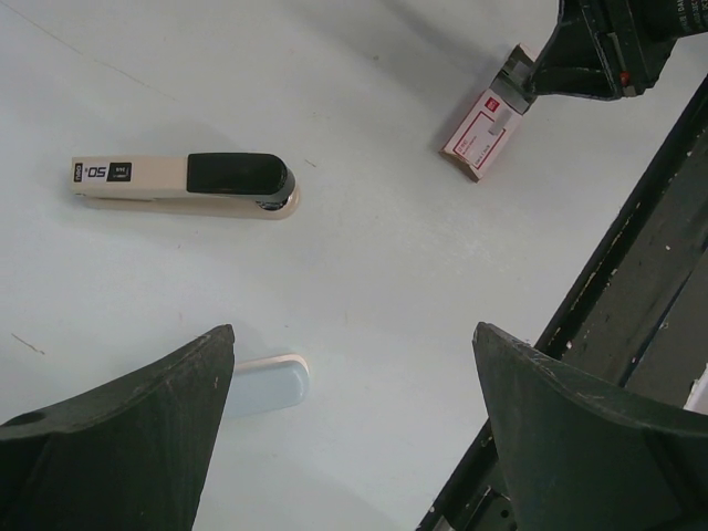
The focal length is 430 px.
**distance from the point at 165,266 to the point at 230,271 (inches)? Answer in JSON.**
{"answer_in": 1.8}

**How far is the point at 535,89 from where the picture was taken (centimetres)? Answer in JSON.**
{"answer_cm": 33.2}

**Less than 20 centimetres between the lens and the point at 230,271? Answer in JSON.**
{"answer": false}

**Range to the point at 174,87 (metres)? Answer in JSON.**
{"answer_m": 0.320}

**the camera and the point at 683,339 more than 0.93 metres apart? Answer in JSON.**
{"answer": false}

